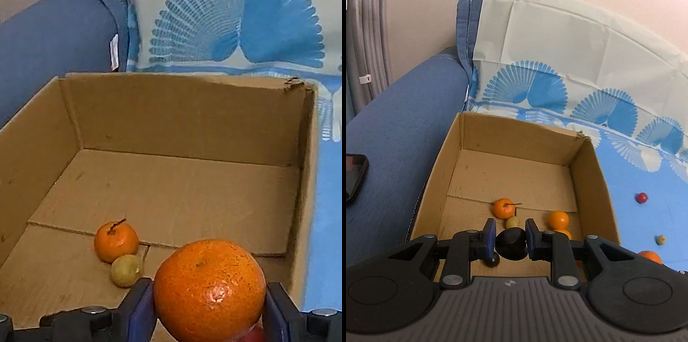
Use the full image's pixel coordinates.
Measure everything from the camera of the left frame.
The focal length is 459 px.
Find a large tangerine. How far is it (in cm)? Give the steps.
Pixel: (209, 293)
Edges: (164, 325), (255, 260)
Apparent size = √((255 − 164)² + (325 − 260)²) = 112 px
Physical size ≈ 3.3 cm
Distance from the camera = focal length × physical size / apparent size = 459 × 3.3 / 112 = 13.5 cm
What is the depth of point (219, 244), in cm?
13.7
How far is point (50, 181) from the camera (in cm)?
48.7
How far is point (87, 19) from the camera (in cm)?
64.6
